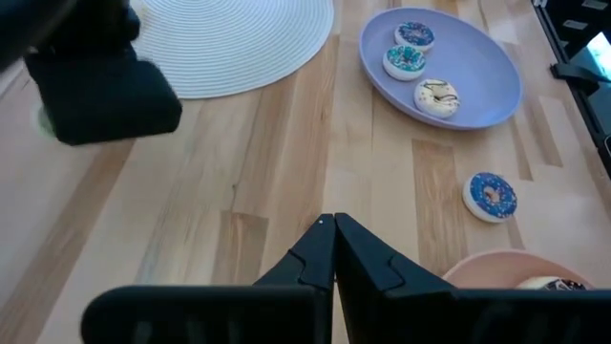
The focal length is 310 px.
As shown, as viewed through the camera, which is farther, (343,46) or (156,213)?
(343,46)

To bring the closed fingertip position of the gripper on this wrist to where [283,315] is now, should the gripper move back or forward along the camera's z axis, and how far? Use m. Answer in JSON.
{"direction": "back", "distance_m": 0.075}

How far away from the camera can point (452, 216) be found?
28.4cm

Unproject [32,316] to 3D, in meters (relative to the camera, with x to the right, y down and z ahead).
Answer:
(-0.178, 0.092, 0.199)

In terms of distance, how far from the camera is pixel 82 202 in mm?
240

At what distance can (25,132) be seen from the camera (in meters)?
0.262

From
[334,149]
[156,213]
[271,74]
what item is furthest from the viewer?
[271,74]

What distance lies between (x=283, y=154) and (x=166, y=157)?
4.04 inches

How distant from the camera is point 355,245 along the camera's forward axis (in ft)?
0.260

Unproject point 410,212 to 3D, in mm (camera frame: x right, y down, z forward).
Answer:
(93, 34, 279)

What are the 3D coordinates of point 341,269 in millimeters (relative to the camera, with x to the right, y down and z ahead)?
(9, 27, 87)

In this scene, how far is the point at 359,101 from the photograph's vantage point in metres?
0.338

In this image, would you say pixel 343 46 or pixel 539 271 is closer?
pixel 539 271

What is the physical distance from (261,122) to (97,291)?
7.45 inches

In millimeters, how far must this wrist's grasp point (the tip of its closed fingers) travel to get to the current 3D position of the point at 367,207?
171

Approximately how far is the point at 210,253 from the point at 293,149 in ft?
0.391

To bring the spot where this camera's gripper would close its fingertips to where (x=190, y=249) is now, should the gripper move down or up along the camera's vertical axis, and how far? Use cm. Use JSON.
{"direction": "down", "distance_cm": 3.7}

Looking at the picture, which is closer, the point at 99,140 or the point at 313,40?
the point at 99,140

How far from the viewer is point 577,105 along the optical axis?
394mm

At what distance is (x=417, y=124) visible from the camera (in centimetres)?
33.4

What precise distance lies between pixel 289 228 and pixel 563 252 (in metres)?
0.254

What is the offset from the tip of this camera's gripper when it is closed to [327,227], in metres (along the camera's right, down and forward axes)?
(-0.004, -0.004, -0.019)

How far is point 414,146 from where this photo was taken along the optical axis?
0.318 metres

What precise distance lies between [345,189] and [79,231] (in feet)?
0.698

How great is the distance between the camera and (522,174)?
0.322m

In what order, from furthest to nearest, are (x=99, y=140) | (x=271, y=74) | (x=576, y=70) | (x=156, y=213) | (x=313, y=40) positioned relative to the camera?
(x=576, y=70), (x=313, y=40), (x=271, y=74), (x=156, y=213), (x=99, y=140)

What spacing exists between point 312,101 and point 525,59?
0.327 meters
